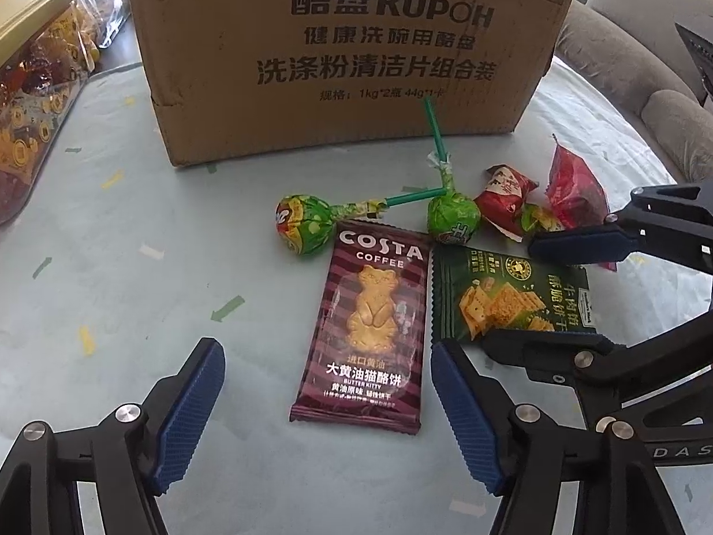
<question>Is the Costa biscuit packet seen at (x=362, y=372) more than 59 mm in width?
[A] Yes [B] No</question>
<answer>B</answer>
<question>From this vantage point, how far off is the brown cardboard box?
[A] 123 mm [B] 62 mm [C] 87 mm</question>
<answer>A</answer>
